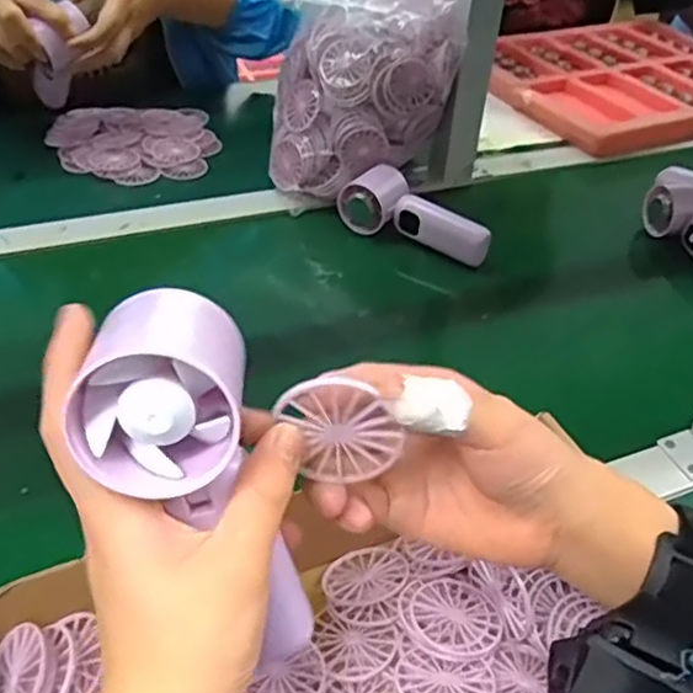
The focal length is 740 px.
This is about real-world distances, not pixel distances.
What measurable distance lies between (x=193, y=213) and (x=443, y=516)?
0.523 m

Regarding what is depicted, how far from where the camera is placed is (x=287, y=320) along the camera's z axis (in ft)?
3.329

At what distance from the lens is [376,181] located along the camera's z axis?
74.4 cm

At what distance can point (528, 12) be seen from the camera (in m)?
1.175

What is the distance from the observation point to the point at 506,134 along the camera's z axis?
0.970 metres

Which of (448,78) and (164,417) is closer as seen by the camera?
(164,417)

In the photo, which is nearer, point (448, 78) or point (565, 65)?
point (448, 78)

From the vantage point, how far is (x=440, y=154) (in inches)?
32.18

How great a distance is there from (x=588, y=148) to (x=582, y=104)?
0.091m

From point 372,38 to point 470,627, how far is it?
548mm

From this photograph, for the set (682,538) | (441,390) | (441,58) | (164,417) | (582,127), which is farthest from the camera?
(582,127)

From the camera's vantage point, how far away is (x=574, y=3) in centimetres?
124.1

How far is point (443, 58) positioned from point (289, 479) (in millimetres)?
566

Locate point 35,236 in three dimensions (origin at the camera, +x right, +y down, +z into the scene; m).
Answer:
(-0.294, -0.103, 0.710)

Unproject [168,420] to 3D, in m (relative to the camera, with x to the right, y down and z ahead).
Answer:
(-0.058, 0.024, 0.240)

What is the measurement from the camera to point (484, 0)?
70.5 cm

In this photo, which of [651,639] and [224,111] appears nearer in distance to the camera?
[651,639]

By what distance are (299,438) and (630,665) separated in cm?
16.6

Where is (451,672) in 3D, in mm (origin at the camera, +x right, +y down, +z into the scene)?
(54, 169, 376)

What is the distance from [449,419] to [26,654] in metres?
0.243

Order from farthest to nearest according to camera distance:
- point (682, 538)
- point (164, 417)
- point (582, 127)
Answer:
point (582, 127) → point (682, 538) → point (164, 417)

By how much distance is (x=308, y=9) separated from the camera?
76.2 centimetres

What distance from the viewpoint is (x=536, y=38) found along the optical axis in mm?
1150
